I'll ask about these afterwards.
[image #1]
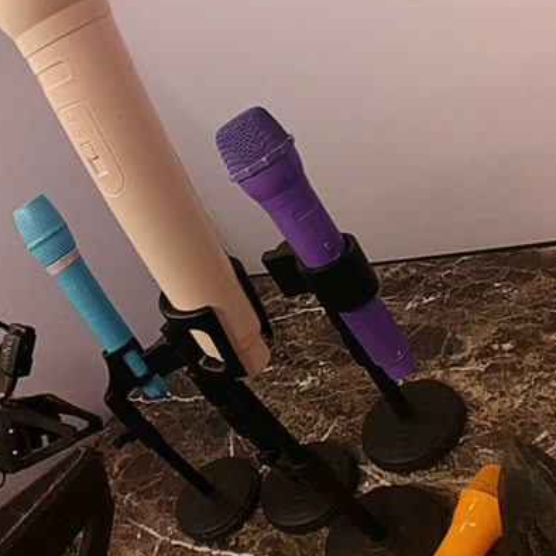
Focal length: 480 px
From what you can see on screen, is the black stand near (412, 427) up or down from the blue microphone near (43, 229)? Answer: Down.
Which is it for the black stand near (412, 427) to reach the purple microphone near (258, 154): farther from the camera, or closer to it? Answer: Closer.
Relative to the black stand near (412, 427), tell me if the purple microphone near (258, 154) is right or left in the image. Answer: Left.
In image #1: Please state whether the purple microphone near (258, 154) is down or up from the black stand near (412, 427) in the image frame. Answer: Up.
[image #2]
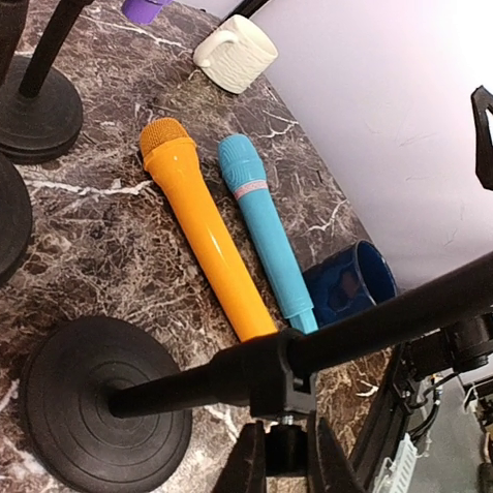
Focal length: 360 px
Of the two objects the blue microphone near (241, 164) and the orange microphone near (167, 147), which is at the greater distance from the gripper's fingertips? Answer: The blue microphone.
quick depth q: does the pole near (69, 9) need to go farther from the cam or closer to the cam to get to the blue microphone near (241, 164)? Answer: Farther.
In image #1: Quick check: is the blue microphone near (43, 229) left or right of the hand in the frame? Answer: Left.
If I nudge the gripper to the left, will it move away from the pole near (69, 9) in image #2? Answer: No.
